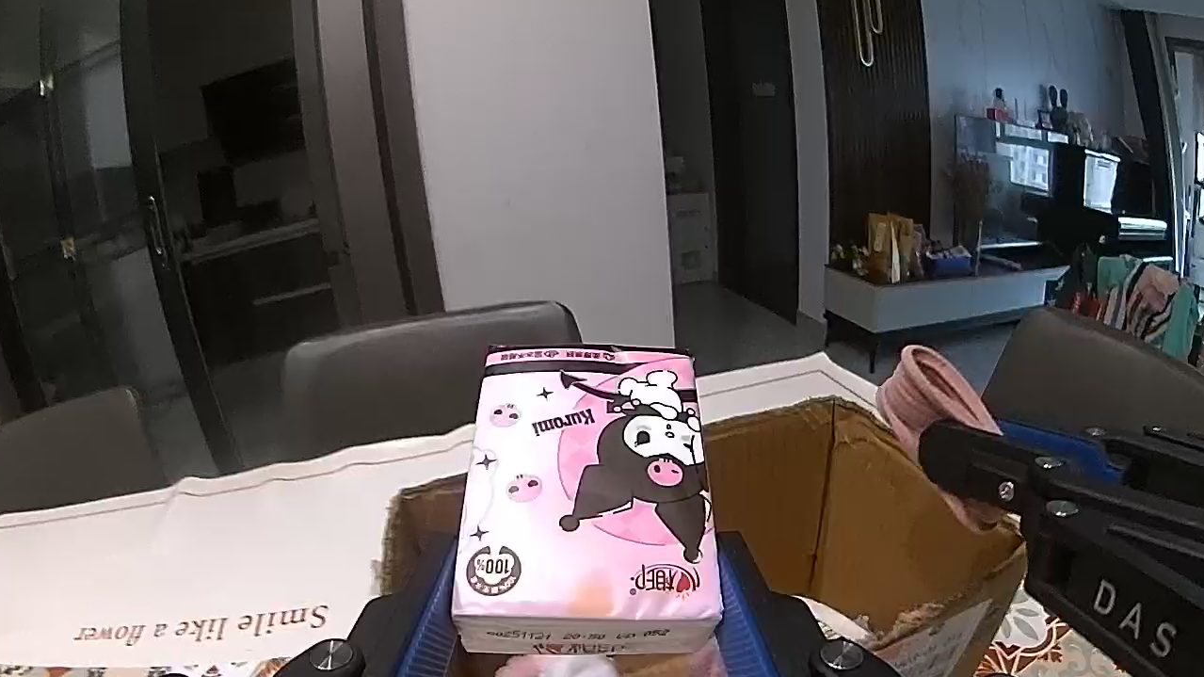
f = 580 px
The pink Kuromi tissue pack has a width of five centimetres.
Comparing the cardboard box seen at (x=839, y=516) and the pink Kuromi tissue pack, the more distant object is the cardboard box.
